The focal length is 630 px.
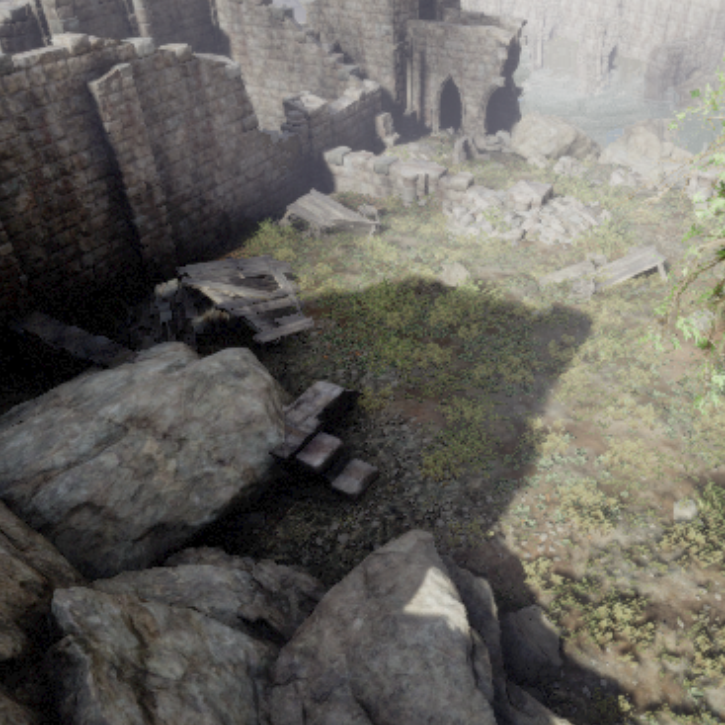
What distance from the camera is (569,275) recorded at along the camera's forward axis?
1888cm

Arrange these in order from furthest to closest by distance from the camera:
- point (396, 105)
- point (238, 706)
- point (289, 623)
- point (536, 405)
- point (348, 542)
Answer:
point (396, 105), point (536, 405), point (348, 542), point (289, 623), point (238, 706)

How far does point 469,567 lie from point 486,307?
8950 millimetres

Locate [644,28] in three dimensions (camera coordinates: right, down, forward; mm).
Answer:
(23438, -27623, 50429)

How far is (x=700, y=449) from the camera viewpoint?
12808 mm

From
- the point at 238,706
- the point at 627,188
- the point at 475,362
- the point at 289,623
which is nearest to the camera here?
the point at 238,706

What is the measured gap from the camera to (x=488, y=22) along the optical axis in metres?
32.4

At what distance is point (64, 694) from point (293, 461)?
6.53m

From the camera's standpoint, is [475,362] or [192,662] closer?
[192,662]

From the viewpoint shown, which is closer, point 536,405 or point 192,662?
point 192,662

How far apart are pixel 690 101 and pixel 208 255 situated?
124 ft

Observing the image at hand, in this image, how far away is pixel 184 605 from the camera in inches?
381

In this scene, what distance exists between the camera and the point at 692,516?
37.6 ft

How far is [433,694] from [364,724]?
0.93 metres

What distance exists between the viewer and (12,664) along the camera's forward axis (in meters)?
6.93

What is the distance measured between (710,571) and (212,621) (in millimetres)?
8175

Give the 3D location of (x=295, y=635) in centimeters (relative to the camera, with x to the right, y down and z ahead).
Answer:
(-92, 383, 909)

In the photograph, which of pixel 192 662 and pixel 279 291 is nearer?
pixel 192 662

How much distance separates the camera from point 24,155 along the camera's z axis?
16812mm

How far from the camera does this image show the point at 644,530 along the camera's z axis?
11449 mm

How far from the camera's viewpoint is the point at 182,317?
18.5 metres

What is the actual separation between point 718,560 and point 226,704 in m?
8.24

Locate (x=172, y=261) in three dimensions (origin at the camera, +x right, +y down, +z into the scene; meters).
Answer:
(-6.37, -3.44, 21.65)
